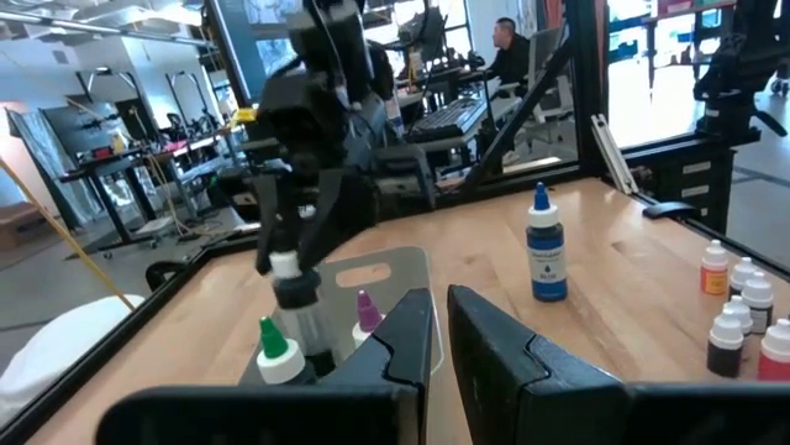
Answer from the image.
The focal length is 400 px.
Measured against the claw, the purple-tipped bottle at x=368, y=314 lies left.
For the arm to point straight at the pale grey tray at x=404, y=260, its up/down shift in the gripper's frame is 11cm down.
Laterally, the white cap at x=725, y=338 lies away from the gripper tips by 21cm to the right.
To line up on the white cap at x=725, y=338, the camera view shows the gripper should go down.
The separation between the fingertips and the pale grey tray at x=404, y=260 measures 30cm.
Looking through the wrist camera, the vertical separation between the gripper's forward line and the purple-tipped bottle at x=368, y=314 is 9cm down.
